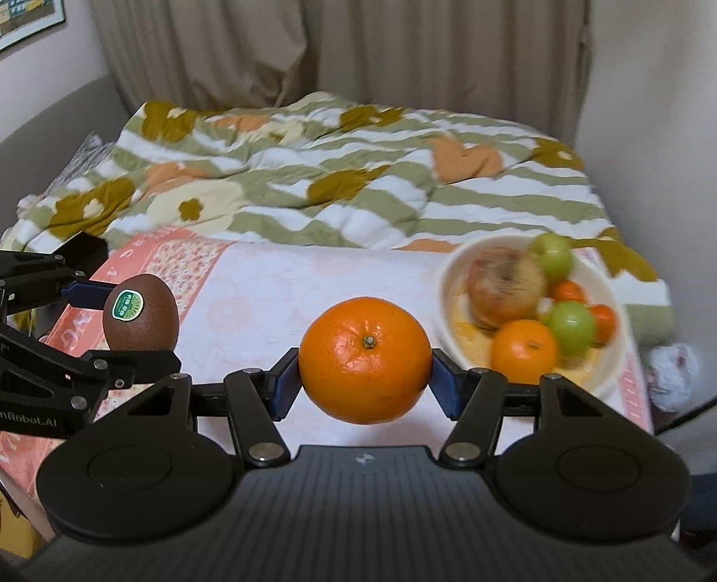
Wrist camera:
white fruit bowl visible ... Y
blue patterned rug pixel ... can't see any blue patterned rug
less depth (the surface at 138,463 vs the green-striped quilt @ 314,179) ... surface at 138,463
